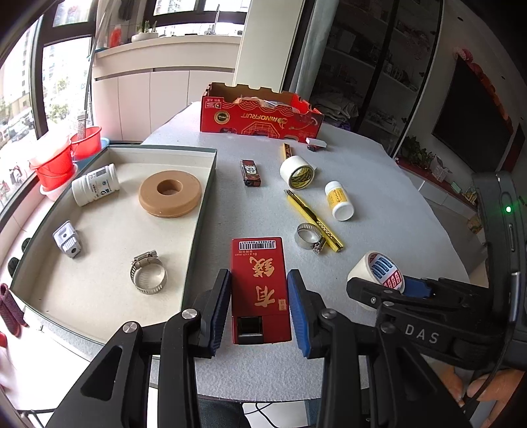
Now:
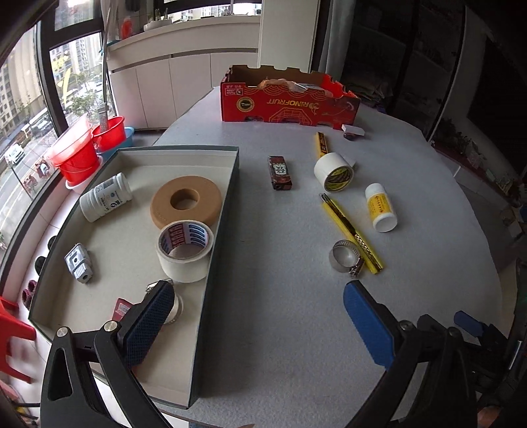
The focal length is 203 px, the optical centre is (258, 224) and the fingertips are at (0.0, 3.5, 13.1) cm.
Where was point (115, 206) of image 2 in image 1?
[104, 194]
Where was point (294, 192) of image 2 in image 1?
[263, 188]
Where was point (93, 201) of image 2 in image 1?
[85, 187]
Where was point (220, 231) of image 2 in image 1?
[201, 213]
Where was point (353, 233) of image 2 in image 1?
[315, 220]
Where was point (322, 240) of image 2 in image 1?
[288, 224]
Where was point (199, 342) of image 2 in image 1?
[184, 305]
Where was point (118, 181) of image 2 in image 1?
[110, 171]
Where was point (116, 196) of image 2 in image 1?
[107, 185]
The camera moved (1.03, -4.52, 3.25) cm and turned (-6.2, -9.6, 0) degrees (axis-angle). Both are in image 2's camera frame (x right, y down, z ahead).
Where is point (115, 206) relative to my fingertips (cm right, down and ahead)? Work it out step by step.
Same point in image 1: (104, 194)
Lens distortion: too large to triangulate
Estimated depth ≈ 20.7 cm
Right of the camera ≈ -18.0 cm
Down from the camera ≈ -2.2 cm
Offset = (right, down, depth) - fingertips = (-18.0, -2.2, 20.7) - (0.0, 3.5, 13.1) = (-18.0, -5.7, 7.6) cm
Between the fingers? no
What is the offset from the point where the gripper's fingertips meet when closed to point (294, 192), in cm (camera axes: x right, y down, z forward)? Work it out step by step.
Same point in image 1: (263, 188)
Lens distortion: small
With the camera's turn undone = (263, 188) rotated by (6.2, 9.6, 0) degrees = (298, 164)
Disparity in y = 164 - 192 = -28 px
Pixels from centre = 164 - 224 = -60 px
Depth = (focal length · move down - pixels from centre · move ahead) / disparity = (203 · (-4.52) - (-60) · 3.25) / (-28) = (-917.56 - (-195)) / (-28) = -722.56 / (-28) = 25.8 cm
Right of the camera ≈ 4.7 cm
Down from the camera ≈ -4.2 cm
Offset = (right, down, depth) - fingertips = (4.7, -4.2, 25.8) - (0.0, 3.5, 13.1) = (4.7, -7.7, 12.7) cm
Between the fingers? no
